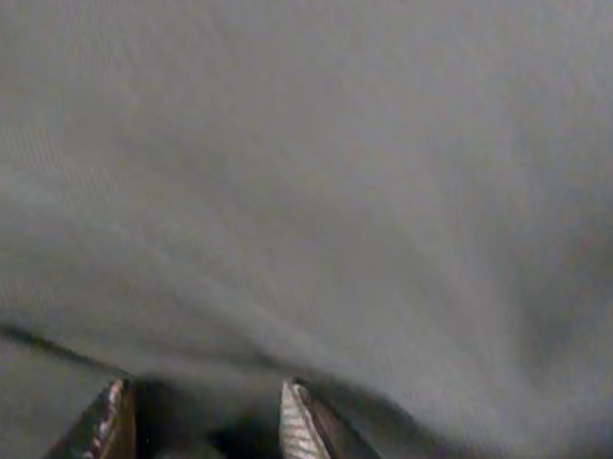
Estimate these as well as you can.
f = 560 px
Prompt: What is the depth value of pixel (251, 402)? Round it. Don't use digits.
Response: Ten centimetres

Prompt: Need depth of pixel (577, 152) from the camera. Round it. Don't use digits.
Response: Eleven centimetres

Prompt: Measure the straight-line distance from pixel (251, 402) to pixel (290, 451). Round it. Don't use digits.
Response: One centimetre

